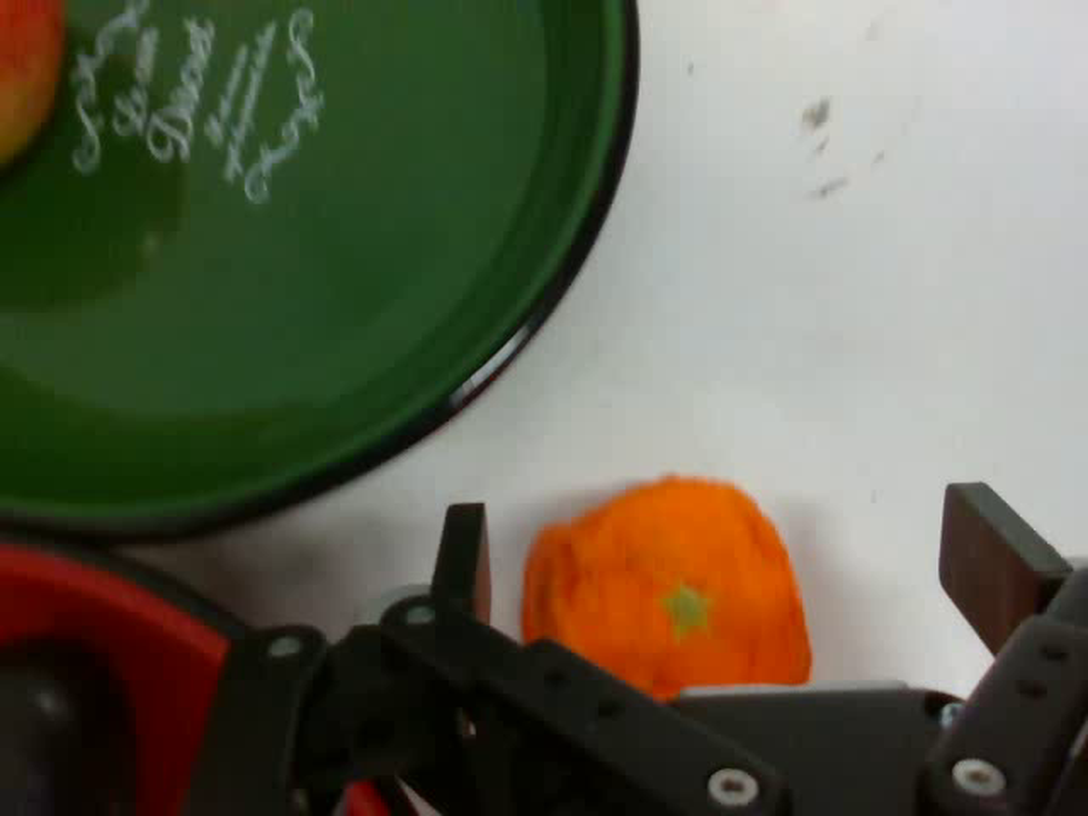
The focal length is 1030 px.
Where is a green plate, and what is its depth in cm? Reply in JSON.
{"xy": [296, 220], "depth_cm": 25.0}
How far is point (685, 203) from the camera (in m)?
0.255
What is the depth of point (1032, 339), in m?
0.246
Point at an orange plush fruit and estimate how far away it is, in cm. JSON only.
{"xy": [670, 587], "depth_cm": 18.1}
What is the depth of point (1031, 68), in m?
0.264
